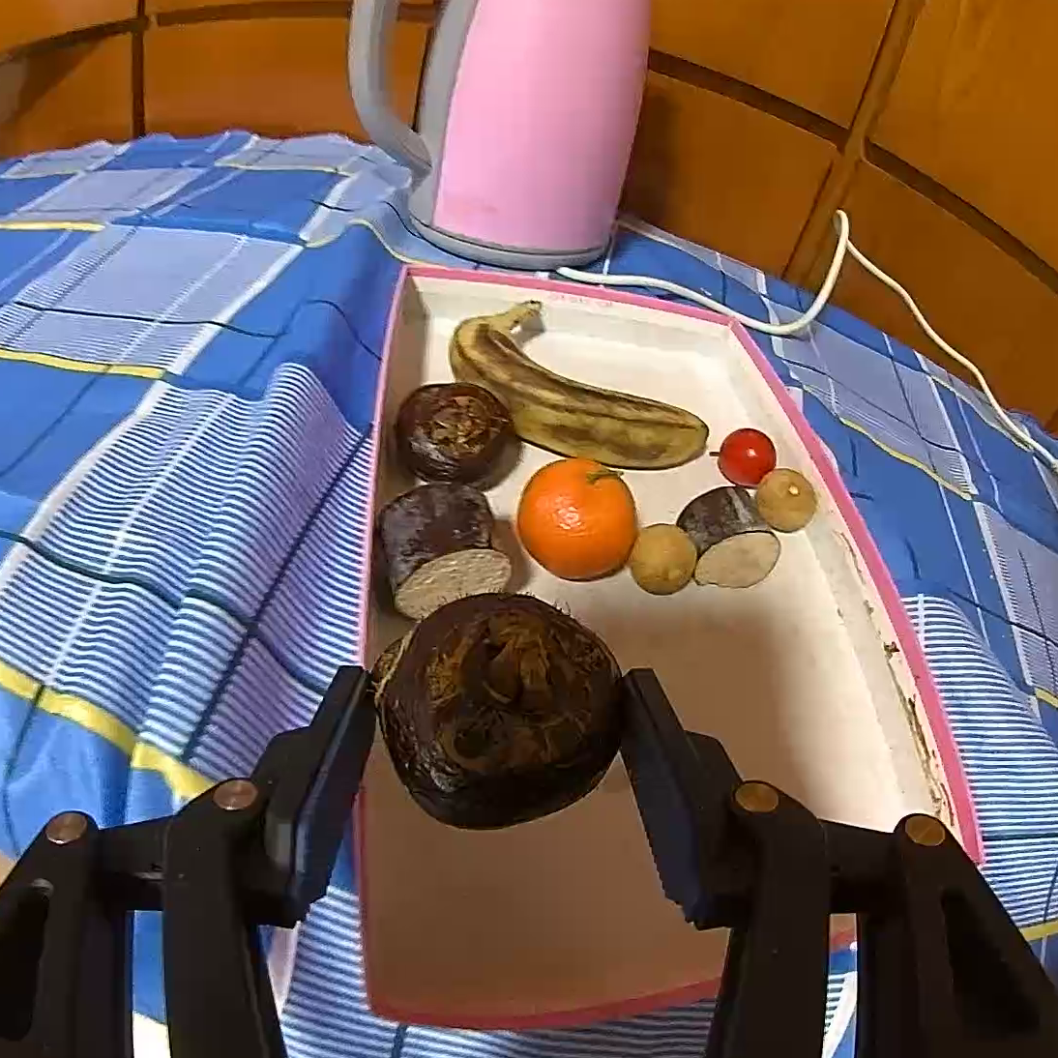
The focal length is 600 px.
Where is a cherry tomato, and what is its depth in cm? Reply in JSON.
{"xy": [745, 456], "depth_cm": 23.7}
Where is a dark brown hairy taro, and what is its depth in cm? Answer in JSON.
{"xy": [498, 711], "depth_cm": 9.6}
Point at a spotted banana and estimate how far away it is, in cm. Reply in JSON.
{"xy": [575, 406], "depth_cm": 22.2}
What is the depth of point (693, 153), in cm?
42.3
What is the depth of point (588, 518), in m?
0.178
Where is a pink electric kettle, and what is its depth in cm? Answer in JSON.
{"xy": [527, 92], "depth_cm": 26.7}
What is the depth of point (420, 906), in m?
0.124
